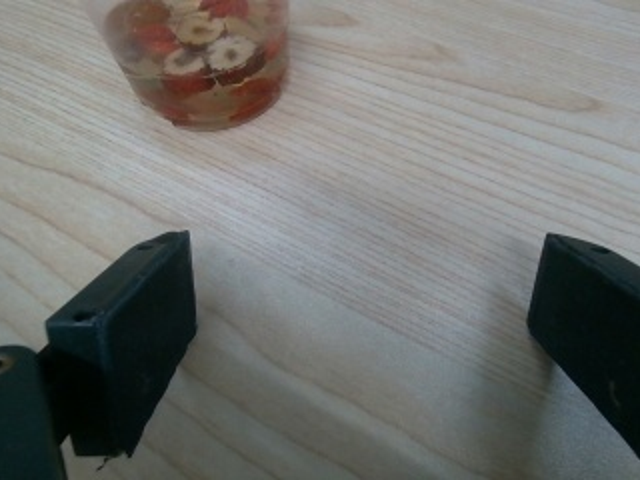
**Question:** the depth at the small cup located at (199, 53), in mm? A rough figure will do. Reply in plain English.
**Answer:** About 106 millimetres from the camera.

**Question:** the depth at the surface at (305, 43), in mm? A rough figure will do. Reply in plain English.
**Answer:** About 147 millimetres from the camera.

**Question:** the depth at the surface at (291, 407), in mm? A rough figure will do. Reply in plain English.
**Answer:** About 93 millimetres from the camera.

